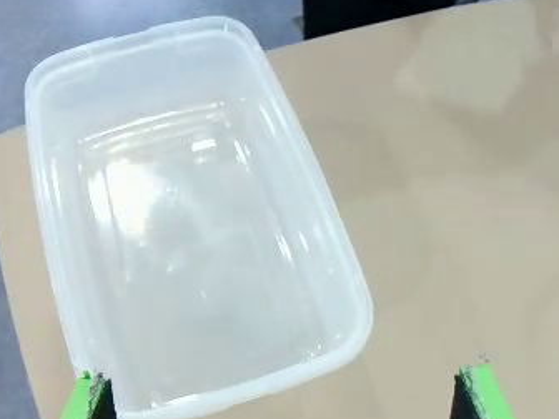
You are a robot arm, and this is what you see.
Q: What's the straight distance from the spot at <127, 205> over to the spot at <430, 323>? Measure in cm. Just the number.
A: 30.1
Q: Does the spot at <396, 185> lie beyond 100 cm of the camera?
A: No.
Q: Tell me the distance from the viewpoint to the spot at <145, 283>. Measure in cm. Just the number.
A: 52.3
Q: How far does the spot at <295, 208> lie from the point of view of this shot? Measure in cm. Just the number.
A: 51.1
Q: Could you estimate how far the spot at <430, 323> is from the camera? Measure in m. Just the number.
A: 0.529
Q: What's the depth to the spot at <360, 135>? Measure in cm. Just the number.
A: 62.4
